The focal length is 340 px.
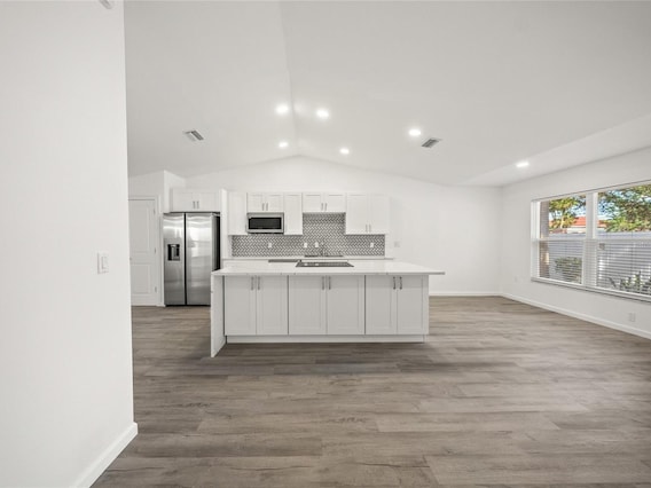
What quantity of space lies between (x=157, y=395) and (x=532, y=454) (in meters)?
2.48

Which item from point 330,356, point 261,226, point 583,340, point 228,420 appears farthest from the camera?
point 261,226

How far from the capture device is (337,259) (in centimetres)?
610

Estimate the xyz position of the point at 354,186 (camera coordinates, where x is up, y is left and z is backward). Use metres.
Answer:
(1.17, -0.57, -6.83)

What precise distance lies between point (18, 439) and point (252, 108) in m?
3.79

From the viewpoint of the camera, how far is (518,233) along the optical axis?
6539 millimetres

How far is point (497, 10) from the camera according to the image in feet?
7.21

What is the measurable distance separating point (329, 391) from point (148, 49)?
311 centimetres

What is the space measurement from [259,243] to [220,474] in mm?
5025

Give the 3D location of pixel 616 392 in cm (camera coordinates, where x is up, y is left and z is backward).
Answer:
(-114, -222, -269)

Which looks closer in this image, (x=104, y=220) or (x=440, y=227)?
(x=104, y=220)

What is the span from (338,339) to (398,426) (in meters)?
1.74

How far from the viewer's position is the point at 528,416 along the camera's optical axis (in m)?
2.31

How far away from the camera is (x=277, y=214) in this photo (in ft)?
20.5

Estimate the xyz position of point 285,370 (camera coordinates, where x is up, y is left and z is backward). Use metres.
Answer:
(-1.13, 0.36, -3.01)

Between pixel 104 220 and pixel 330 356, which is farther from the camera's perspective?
pixel 330 356

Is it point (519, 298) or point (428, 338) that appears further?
point (519, 298)

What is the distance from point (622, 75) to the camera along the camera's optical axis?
2597 millimetres

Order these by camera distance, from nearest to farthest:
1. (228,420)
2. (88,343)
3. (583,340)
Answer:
1. (88,343)
2. (228,420)
3. (583,340)

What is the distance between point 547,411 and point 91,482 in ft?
9.06

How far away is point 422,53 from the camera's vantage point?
108 inches

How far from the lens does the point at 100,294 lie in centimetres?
166

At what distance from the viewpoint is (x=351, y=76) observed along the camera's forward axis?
3.24 meters
